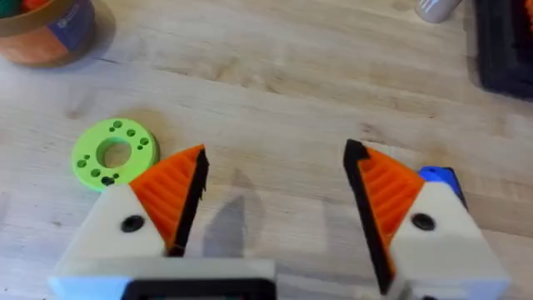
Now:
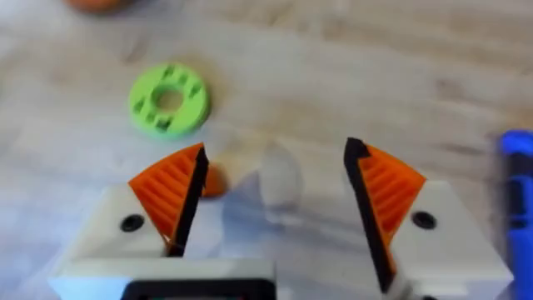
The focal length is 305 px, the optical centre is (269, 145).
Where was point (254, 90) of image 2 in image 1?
[202, 140]
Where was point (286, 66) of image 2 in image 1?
[233, 116]
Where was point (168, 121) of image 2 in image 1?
[115, 174]
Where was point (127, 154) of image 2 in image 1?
[69, 211]
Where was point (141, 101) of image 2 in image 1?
[87, 156]
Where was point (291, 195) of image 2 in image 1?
[242, 240]
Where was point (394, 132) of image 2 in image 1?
[333, 173]
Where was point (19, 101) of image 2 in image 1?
out of view
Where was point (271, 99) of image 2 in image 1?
[219, 148]
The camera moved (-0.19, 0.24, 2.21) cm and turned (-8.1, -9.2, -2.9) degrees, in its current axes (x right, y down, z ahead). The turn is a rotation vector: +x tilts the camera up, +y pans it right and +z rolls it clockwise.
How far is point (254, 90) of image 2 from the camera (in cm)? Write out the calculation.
Match in image 1: (202, 140)
Lens distortion: small
With the camera's turn undone = (202, 140) rotated by (8.1, 9.2, 2.9) degrees = (253, 95)
Shift in y = 95 − 90 = 5 px, too small to triangulate
Estimated depth ≈ 37.3 cm
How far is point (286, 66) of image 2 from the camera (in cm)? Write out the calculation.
Match in image 1: (233, 116)
Lens distortion: small
With the camera's turn undone = (233, 116) rotated by (8.1, 9.2, 2.9) degrees = (285, 71)
Shift in y = 71 − 66 = 5 px, too small to triangulate
Estimated depth ≈ 38.0 cm
